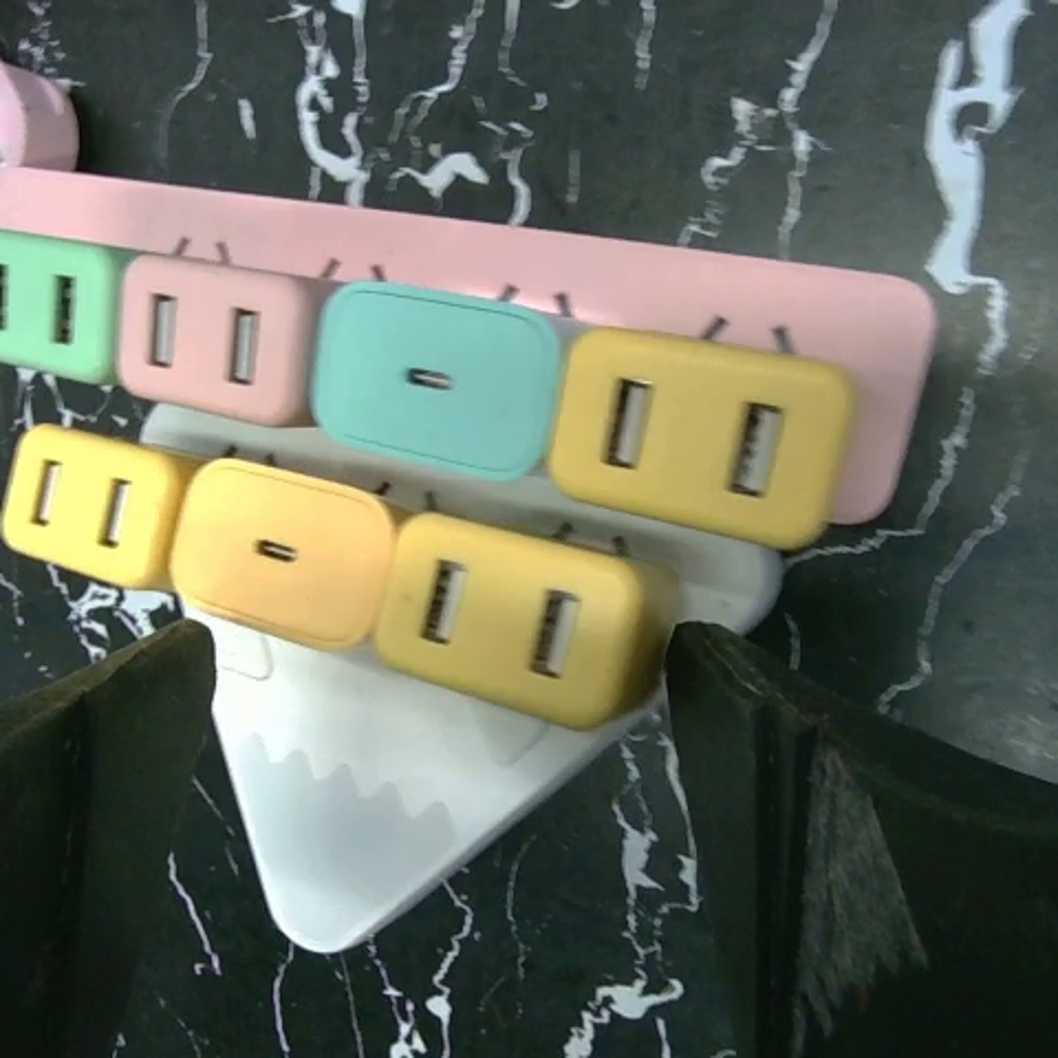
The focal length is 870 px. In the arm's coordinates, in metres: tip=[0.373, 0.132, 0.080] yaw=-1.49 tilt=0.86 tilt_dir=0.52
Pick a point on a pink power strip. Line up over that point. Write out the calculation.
Pink power strip: at (860, 320)
Where the gripper would land: (439, 634)
Offset right in the picture ~ 0.063 m
Offset up in the picture ~ 0.054 m
Picture right, in the arm's axes = (cos(yaw), sin(yaw)) = (cos(-1.49), sin(-1.49)) = (0.081, -0.997)
Picture up, in the arm's axes = (-sin(yaw), cos(yaw)) = (0.997, 0.081)
Move = offset right * picture right + offset up * picture up = 0.063 * (0.081, -0.997) + 0.054 * (0.997, 0.081) = (0.059, -0.058) m
New position = tip + move = (0.373, 0.132) + (0.059, -0.058) = (0.432, 0.074) m
Distance to move = sqrt(0.059**2 + (-0.058)**2) = 0.083 m
Lined up before moving (within 0.02 m)? 0.083 >= 0.02, so no
